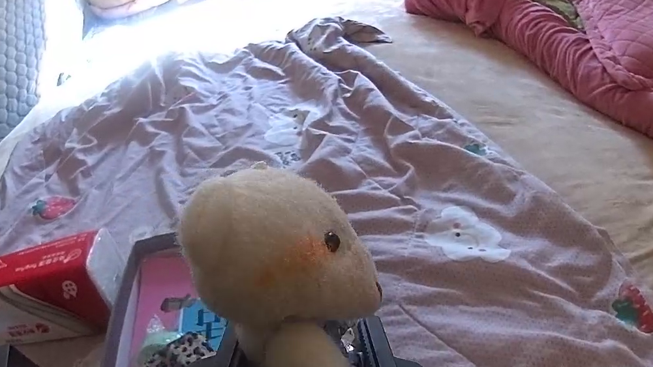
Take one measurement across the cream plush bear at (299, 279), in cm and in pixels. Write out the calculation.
Actual size: about 3.7 cm
Edge pixels: (235, 329), (356, 235)
Size in pixels = sqrt((356 - 235)^2 + (329 - 235)^2) = 153 px
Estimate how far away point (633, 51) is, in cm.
48.9
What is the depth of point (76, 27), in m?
1.376
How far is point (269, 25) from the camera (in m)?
1.103
